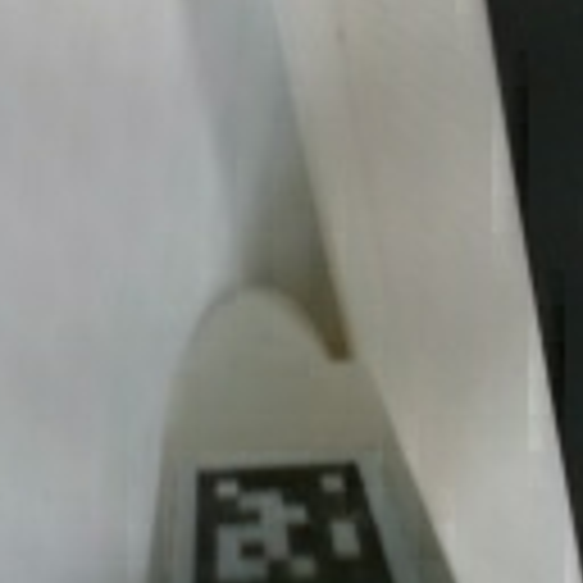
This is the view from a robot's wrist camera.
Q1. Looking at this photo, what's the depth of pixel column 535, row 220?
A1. That's 5.7 inches.

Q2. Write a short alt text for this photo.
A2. Marked gripper finger near pale surfaces

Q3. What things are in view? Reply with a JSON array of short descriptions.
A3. ["pale gripper finger with a rounded tip", "black-and-white square marker", "large whitish surface", "slanted off-white strip or panel", "dark area"]

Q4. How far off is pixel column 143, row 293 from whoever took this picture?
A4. Depth: 5.3 inches.

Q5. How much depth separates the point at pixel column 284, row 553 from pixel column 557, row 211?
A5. I'd say 2.8 inches.

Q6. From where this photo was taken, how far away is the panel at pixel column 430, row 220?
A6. Approximately 4.4 inches.

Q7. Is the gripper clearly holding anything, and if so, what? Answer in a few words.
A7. Nothing clearly held

